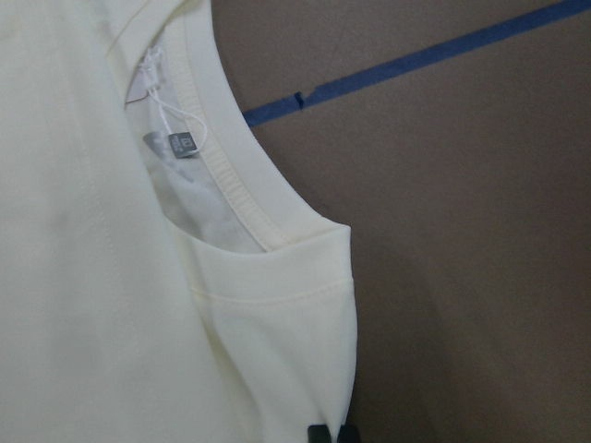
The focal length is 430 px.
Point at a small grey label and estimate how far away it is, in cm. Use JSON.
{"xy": [182, 145], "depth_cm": 22.8}
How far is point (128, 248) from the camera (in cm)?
20.7
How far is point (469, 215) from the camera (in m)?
0.204
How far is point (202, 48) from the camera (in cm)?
24.4
